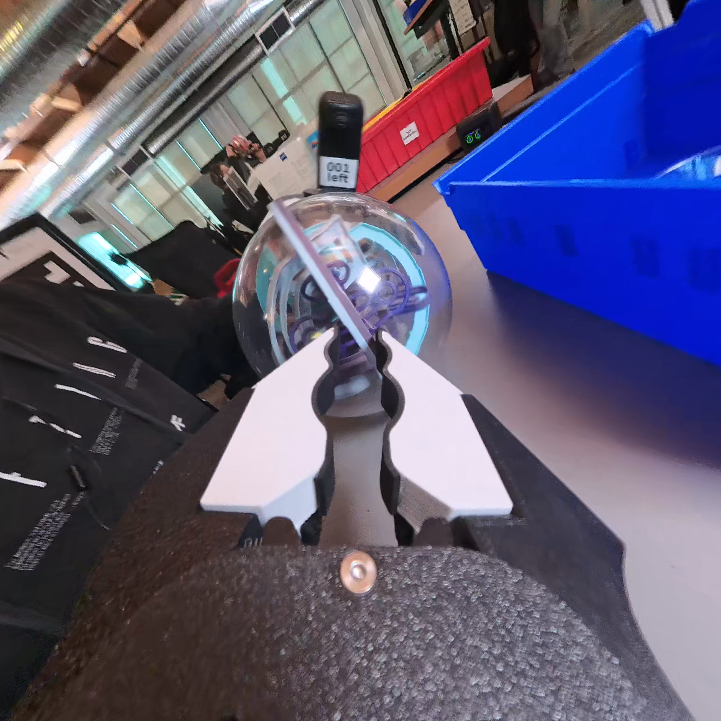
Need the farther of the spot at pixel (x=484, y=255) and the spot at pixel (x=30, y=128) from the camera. The spot at pixel (x=30, y=128).
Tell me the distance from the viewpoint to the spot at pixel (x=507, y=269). Around 10.8 inches.
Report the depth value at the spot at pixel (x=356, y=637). Around 1.7 inches.
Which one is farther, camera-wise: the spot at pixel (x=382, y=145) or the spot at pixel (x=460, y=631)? The spot at pixel (x=382, y=145).
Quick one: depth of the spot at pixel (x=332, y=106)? Around 10.8 inches.
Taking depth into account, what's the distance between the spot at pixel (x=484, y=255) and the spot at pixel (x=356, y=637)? Around 12.4 inches.
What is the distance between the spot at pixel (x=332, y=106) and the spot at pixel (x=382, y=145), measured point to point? Around 20.9 inches.
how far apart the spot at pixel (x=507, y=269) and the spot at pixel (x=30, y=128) Around 252.1 inches.
